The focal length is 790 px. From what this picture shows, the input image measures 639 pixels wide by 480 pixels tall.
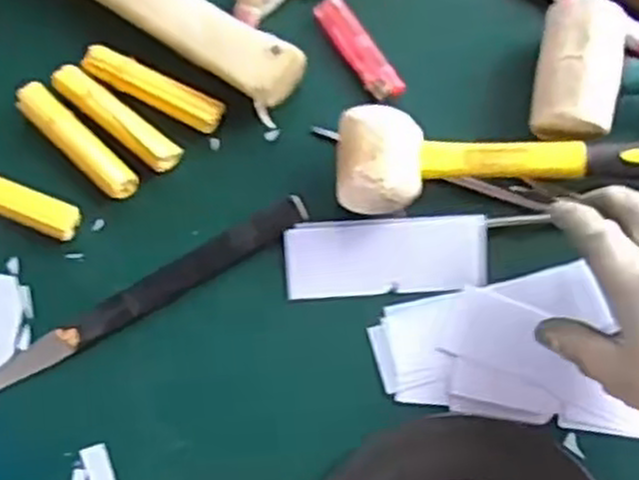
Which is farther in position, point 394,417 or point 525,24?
point 525,24

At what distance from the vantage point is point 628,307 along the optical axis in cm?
38.5

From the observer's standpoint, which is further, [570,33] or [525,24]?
[525,24]

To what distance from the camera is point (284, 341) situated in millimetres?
514

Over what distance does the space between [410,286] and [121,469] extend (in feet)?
0.74

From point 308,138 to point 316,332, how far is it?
13.0cm

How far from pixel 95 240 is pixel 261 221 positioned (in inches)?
4.73

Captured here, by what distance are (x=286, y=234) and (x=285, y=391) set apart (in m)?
0.10

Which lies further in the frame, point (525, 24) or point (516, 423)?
point (525, 24)

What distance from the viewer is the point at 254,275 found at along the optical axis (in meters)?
0.53

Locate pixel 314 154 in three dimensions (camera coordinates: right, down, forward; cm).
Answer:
(-0.3, -5.5, 53.8)

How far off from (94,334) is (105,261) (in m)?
0.05

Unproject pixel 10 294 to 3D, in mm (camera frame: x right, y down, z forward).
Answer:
(-211, 39, 549)

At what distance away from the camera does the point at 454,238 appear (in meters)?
0.50

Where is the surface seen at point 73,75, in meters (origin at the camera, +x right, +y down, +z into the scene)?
(-0.167, -0.109, 0.564)

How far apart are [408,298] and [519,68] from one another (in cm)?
17.4

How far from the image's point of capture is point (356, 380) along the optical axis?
500mm

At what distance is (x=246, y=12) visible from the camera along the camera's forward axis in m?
0.56

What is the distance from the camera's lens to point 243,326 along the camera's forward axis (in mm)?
519

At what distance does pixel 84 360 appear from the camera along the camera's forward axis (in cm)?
52.8

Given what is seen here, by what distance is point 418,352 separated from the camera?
0.49m
